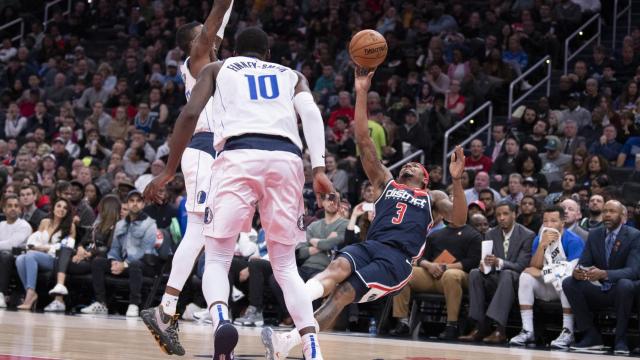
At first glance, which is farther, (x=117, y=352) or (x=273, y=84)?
(x=117, y=352)

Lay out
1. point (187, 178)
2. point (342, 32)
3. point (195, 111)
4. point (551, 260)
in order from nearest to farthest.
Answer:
point (195, 111) < point (187, 178) < point (551, 260) < point (342, 32)

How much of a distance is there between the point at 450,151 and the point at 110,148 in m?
6.00

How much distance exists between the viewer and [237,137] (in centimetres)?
580

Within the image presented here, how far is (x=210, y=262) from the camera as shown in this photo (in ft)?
19.2

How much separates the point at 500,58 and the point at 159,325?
11316 mm

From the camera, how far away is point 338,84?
17.4 m

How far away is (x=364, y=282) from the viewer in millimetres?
7242

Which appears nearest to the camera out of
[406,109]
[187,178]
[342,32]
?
[187,178]

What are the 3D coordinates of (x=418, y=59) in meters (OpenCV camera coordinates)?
(1.65, -2.02, 17.66)

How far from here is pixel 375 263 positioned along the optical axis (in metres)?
7.37

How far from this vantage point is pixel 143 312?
257 inches

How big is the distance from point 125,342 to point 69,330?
1.16 m

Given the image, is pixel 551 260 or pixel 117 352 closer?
pixel 117 352

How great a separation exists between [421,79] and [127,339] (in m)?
9.95

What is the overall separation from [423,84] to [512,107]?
154cm

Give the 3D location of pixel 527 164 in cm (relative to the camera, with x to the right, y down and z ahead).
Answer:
(268, -20, 1358)

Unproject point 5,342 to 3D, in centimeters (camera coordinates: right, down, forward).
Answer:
(-217, 112, 725)

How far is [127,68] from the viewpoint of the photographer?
67.3 feet

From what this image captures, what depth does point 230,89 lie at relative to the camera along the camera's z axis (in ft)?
19.1

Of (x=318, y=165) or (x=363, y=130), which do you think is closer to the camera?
(x=318, y=165)

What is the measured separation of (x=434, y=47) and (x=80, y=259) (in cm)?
718

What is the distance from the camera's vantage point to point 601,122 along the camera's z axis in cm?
1456
